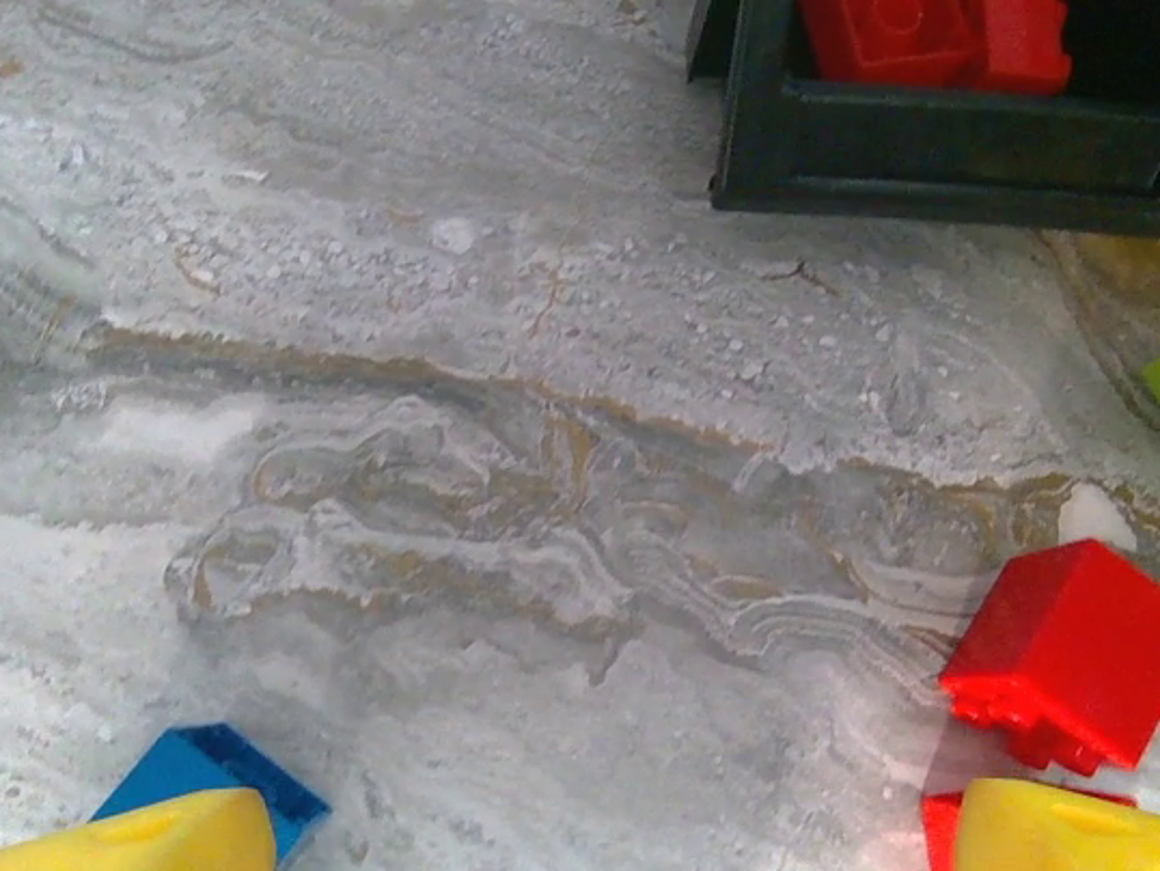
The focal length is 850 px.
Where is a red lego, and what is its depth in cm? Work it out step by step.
Pixel: (1072, 643)
Endpoints: (1016, 758), (1131, 563)
Span in the image = √((1131 − 1016)² + (758 − 563)²) = 226 px
Actual span ≈ 5.1 cm
Depth = focal length × actual span / span in the image = 850 × 5.1 / 226 = 19.2 cm
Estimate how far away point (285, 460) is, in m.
0.20
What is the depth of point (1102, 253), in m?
0.23
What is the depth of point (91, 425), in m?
0.20
